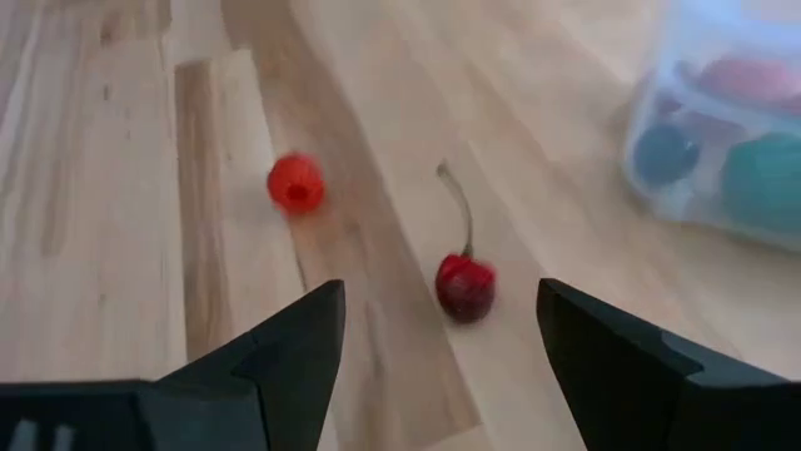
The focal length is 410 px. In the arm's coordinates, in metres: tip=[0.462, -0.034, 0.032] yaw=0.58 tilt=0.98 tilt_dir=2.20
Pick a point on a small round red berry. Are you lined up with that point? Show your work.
Small round red berry: at (297, 184)
Going straight down, the gripper lands at: (445, 343)
Offset right in the picture ≈ -0.056 m
Offset up in the picture ≈ 0.057 m
Picture right, in the arm's axes = (cos(yaw), sin(yaw)) = (cos(0.58), sin(0.58)) = (0.836, 0.548)
Picture up, in the arm's axes = (-sin(yaw), cos(yaw)) = (-0.548, 0.836)
Move = offset right × picture right + offset up × picture up = -0.056 × (0.836, 0.548) + 0.057 × (-0.548, 0.836) = (-0.078, 0.017) m
Target = tip + move = (0.462, -0.034) + (-0.078, 0.017) = (0.384, -0.017) m
Length of the move = √((-0.078)² + 0.017²) = 0.080 m
Lined up (within 0.02 m)? 0.080 ≥ 0.02, so no
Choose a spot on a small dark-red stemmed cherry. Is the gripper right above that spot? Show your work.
Small dark-red stemmed cherry: at (466, 287)
Going straight down, the gripper lands at: (445, 343)
Offset right in the picture ≈ 0.007 m
Offset up in the picture ≈ 0.014 m
Picture right, in the arm's axes = (cos(yaw), sin(yaw)) = (cos(0.58), sin(0.58)) = (0.836, 0.548)
Picture up, in the arm's axes = (-sin(yaw), cos(yaw)) = (-0.548, 0.836)
Move = offset right × picture right + offset up × picture up = 0.007 × (0.836, 0.548) + 0.014 × (-0.548, 0.836) = (-0.002, 0.016) m
Target = tip + move = (0.462, -0.034) + (-0.002, 0.016) = (0.460, -0.018) m
Length of the move = √((-0.002)² + 0.016²) = 0.016 m
Lined up (within 0.02 m)? 0.016 < 0.02, so yes
